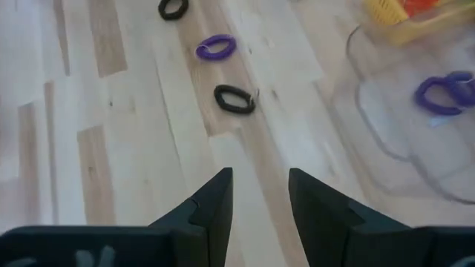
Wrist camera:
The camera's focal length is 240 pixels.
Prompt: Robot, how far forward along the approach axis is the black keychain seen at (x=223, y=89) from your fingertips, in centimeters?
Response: The axial distance from the jaws to the black keychain seen at (x=223, y=89) is 23.1 centimeters.

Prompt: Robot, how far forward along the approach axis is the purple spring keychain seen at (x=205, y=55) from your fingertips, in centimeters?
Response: The axial distance from the jaws to the purple spring keychain seen at (x=205, y=55) is 26.5 centimeters.

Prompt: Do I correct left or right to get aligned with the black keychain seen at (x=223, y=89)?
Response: To center on the black keychain seen at (x=223, y=89), the arm must translate left.

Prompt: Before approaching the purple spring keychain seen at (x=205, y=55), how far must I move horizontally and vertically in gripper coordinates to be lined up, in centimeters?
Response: The alignment correction needed for the purple spring keychain seen at (x=205, y=55) in gripper coordinates is 6.0 centimeters to the left and 4.2 centimeters up.

